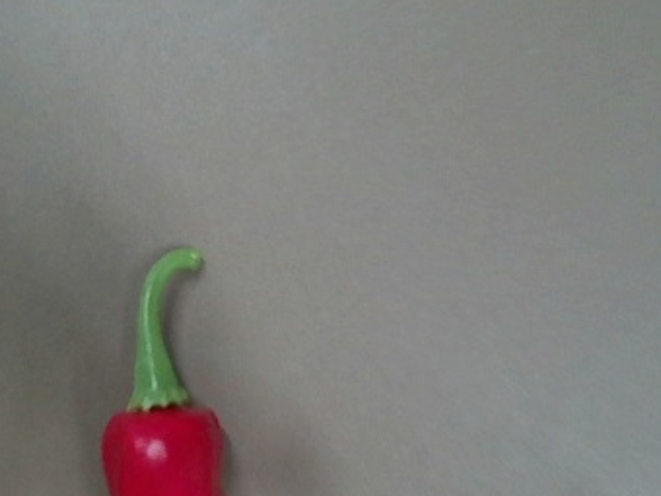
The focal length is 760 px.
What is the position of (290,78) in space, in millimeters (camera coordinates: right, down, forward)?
(-13, -51, 238)

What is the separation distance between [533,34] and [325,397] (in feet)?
0.415

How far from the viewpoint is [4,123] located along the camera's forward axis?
23.1cm

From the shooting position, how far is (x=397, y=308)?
232 millimetres

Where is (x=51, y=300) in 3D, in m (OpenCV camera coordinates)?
(-0.087, 0.016, 0.226)

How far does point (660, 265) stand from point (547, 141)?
0.165ft

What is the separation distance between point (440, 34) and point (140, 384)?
0.139 m

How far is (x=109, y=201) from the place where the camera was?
0.230 m

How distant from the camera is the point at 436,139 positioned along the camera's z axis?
238 mm

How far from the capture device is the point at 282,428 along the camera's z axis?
226 millimetres

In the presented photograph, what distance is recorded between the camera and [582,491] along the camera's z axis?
229mm

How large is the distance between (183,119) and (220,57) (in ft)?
0.073

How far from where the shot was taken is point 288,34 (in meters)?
0.239

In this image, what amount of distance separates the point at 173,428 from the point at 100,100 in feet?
0.343

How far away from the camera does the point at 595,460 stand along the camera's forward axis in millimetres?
230

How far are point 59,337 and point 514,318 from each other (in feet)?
0.457

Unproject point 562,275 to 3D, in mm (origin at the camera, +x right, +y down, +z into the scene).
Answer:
(69, 9, 236)

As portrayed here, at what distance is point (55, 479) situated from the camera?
220mm
